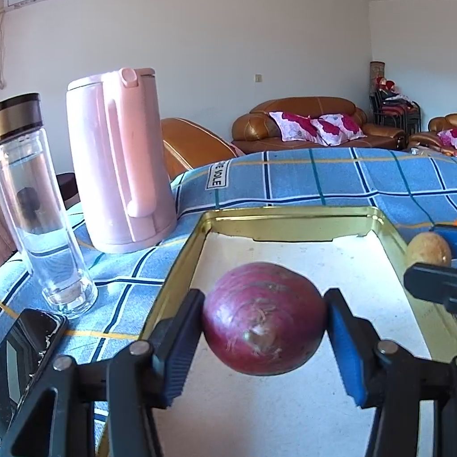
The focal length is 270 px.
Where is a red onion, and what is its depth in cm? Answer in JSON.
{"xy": [263, 318], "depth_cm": 8.8}
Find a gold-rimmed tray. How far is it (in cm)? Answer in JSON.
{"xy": [293, 213], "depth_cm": 29.4}
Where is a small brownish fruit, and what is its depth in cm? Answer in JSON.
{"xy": [427, 250], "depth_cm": 11.0}
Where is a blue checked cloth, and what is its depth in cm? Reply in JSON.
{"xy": [338, 175], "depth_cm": 42.0}
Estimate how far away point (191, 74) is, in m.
2.210
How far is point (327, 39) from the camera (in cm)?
303.9
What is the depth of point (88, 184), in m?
0.282
